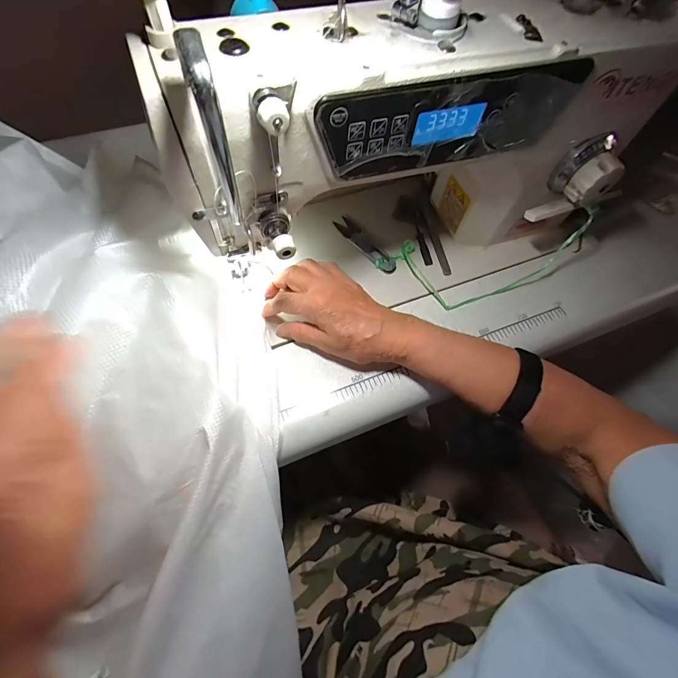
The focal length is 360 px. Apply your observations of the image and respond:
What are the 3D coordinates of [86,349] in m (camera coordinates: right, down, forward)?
(-0.183, 0.007, 0.260)

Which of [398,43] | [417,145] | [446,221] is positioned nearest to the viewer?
[398,43]

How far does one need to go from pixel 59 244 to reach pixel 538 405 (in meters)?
0.413

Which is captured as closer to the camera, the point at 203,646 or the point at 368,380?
the point at 203,646

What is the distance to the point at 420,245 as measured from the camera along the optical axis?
1.398ft

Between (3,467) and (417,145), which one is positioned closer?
(3,467)

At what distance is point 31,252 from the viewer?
266mm

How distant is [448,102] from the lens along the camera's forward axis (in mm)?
244

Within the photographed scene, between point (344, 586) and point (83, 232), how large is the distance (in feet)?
1.569

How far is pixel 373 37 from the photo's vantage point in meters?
0.230

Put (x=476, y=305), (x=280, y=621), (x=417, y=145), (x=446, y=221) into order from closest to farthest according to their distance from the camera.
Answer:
(x=417, y=145) → (x=280, y=621) → (x=476, y=305) → (x=446, y=221)

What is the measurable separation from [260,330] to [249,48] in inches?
8.96

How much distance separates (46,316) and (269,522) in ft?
0.758

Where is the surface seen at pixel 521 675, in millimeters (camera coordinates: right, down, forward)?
(116, 213, 227)

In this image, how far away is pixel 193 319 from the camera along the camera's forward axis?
28.4 cm

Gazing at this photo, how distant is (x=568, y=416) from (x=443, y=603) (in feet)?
0.707

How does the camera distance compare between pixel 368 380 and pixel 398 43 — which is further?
pixel 368 380

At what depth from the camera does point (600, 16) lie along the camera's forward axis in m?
0.268

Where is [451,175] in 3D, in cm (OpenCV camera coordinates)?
(12.5, -18.2, 40.2)

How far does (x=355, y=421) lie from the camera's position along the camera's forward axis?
0.345 metres

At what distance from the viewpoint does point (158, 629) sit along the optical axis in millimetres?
235

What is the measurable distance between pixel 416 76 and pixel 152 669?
0.415m

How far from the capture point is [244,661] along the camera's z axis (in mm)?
273
